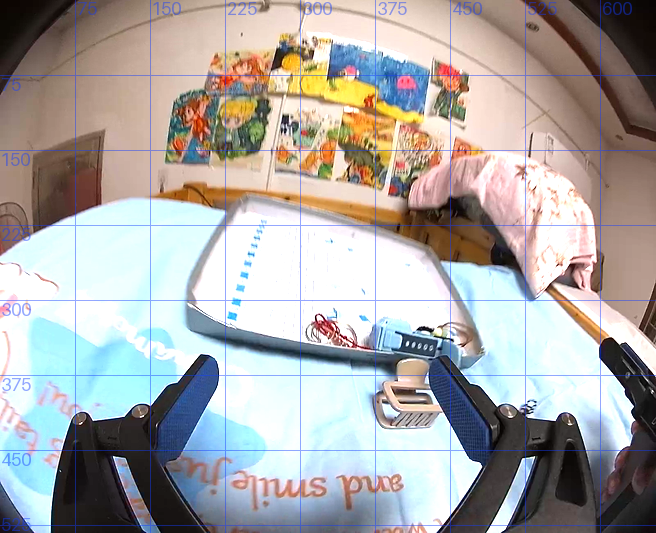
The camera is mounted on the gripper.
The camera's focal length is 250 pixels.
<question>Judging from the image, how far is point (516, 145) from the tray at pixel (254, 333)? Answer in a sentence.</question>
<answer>As the crow flies, point (516, 145) to the tray at pixel (254, 333) is 1750 mm.</answer>
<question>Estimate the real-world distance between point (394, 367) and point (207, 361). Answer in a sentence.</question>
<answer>Taking depth into account, point (394, 367) and point (207, 361) are 212 mm apart.</answer>
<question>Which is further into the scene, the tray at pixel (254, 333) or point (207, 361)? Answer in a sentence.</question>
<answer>Of the tray at pixel (254, 333) and point (207, 361), the one with the larger depth is the tray at pixel (254, 333).</answer>
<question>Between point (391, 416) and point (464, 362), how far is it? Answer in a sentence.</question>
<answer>Point (464, 362) and point (391, 416) are 136 mm apart.</answer>
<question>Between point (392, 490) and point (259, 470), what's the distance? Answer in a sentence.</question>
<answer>In the real scene, point (392, 490) and point (259, 470) are separated by 91 mm, point to point.</answer>
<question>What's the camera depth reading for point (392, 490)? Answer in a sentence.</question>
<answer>The distance from the camera to point (392, 490) is 125 mm.</answer>
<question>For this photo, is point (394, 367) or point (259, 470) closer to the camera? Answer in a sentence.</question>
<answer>Between point (394, 367) and point (259, 470), the one that comes first in depth is point (259, 470).</answer>
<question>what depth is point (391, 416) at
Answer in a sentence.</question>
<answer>Point (391, 416) appears at a camera distance of 192 mm.</answer>
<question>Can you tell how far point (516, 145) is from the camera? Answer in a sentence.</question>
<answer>Seen from the camera, point (516, 145) lies at a depth of 1037 mm.</answer>
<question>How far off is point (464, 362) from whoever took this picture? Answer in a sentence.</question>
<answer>The depth of point (464, 362) is 266 mm.</answer>
